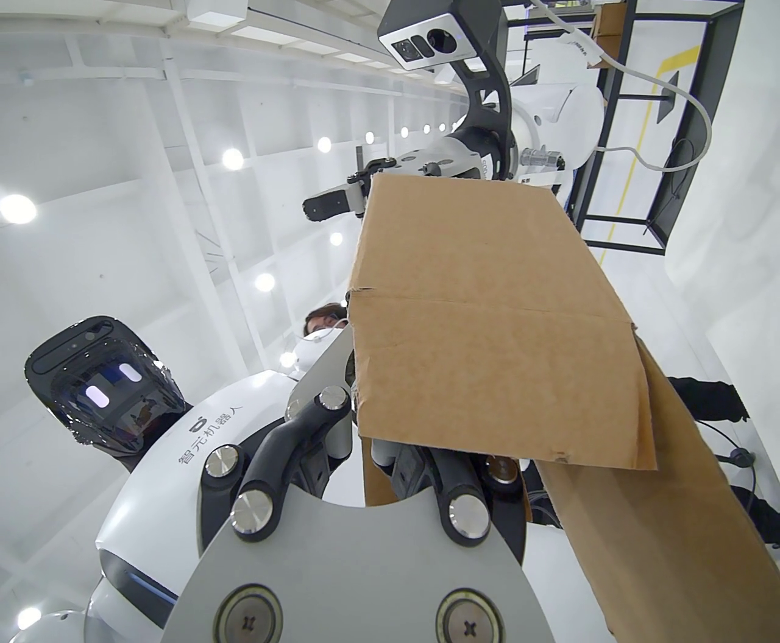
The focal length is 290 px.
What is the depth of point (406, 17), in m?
0.153
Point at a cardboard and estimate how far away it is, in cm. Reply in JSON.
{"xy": [494, 335], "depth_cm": 6.9}
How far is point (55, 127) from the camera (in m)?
2.312
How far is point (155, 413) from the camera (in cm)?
44.7
